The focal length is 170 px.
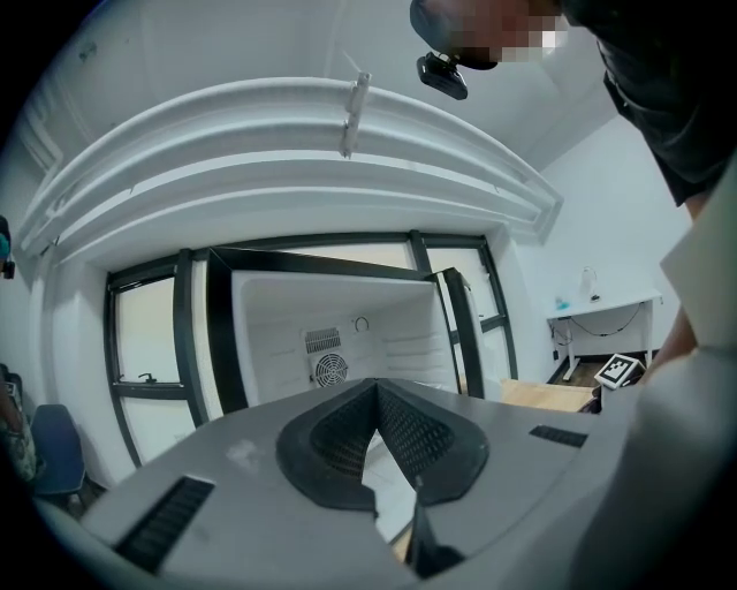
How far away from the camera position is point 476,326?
365mm

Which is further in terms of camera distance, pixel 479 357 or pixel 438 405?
pixel 479 357

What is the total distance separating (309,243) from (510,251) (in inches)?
71.02

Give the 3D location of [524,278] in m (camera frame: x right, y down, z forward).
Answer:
(1.455, -0.160, 1.345)

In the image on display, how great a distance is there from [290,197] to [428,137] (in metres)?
0.82

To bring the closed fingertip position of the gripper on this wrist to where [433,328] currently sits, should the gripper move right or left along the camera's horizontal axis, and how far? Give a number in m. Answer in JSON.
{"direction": "right", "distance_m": 0.134}

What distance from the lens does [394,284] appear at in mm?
276

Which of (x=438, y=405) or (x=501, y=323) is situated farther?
(x=501, y=323)

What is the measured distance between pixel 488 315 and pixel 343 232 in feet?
4.94

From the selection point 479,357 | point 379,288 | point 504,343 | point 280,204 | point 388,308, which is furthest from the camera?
point 504,343

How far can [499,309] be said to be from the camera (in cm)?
153.7

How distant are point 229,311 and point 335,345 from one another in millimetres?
311

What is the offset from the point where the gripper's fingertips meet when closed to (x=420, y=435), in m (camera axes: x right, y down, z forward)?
(0.015, 0.012, -0.043)

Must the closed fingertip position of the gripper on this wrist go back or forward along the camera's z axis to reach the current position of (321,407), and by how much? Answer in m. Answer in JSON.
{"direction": "back", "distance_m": 0.036}

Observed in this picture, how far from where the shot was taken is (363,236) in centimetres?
122.2

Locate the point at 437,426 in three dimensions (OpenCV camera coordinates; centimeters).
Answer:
(2.7, 5.5, 6.0)

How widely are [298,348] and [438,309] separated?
31.6 centimetres

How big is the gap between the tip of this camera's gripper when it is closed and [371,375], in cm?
37.8

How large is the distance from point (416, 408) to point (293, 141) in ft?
3.27

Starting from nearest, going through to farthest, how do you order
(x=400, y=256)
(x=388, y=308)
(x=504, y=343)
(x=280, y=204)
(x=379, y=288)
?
(x=379, y=288) < (x=388, y=308) < (x=280, y=204) < (x=400, y=256) < (x=504, y=343)

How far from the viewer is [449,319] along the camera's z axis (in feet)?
1.28

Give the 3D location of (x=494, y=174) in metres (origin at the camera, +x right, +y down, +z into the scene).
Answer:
(0.931, -0.916, 1.001)

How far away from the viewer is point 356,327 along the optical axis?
0.46 m

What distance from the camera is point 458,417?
60 mm

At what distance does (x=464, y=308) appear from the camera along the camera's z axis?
14.06 inches

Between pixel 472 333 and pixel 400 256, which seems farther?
pixel 400 256

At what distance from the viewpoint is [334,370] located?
0.37 meters
